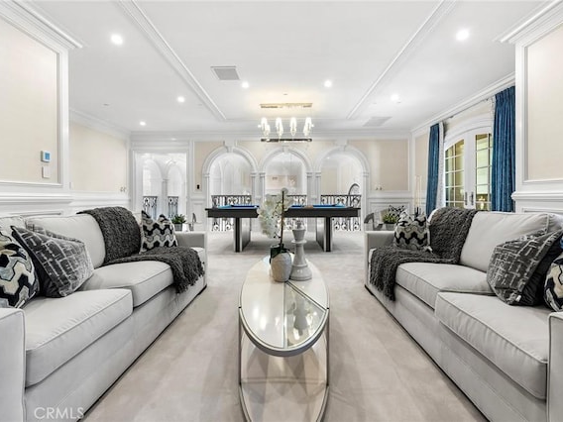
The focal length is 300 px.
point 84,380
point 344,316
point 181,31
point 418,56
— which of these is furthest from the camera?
point 418,56

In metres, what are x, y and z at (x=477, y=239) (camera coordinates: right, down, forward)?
(1.53, 0.22, 2.34)

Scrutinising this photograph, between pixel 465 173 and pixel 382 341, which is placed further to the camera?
pixel 465 173

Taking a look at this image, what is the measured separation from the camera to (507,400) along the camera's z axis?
3.88ft

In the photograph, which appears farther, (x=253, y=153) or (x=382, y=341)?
(x=253, y=153)

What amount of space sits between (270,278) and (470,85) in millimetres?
4751

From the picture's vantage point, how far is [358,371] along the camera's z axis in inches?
65.9

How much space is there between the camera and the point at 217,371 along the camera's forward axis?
1682 mm

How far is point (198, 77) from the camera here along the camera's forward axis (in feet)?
14.5

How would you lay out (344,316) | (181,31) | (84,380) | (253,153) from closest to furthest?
(84,380), (344,316), (181,31), (253,153)

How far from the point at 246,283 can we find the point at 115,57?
140 inches

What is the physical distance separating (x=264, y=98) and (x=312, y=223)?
13.4ft

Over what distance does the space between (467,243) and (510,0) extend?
229 cm

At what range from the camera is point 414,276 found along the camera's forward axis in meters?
2.09

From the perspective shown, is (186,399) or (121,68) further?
(121,68)

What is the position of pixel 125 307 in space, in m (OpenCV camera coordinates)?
(-0.88, 0.54, 1.68)

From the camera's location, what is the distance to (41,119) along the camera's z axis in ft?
10.1

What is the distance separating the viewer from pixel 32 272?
4.93ft

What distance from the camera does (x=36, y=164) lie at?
304 cm

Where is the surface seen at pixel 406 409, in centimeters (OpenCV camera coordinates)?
(58, 92, 138)

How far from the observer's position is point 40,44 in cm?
305

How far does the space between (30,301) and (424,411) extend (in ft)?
6.63

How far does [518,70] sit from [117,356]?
450 centimetres
